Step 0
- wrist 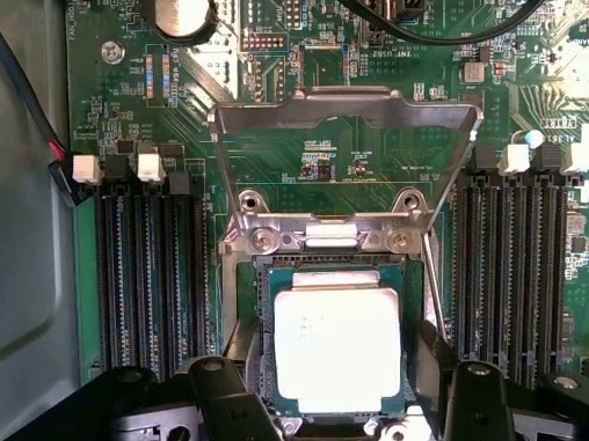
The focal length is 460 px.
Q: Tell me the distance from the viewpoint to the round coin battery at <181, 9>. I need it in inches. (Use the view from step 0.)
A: about 5.9 inches
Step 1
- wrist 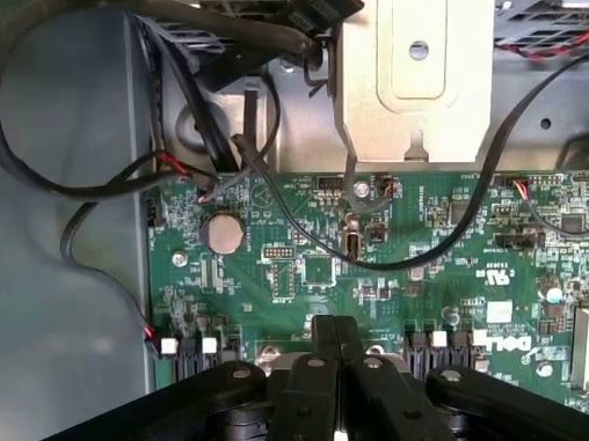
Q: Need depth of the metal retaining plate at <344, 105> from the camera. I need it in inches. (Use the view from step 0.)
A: about 3.8 inches
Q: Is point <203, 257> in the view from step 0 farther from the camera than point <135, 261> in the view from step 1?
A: no
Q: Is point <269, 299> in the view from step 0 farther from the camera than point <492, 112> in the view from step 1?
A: no
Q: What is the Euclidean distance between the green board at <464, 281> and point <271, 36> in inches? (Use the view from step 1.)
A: about 6.5 inches
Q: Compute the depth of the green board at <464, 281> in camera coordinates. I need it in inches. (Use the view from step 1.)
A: about 9.5 inches
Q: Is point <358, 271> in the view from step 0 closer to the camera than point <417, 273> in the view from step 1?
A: yes
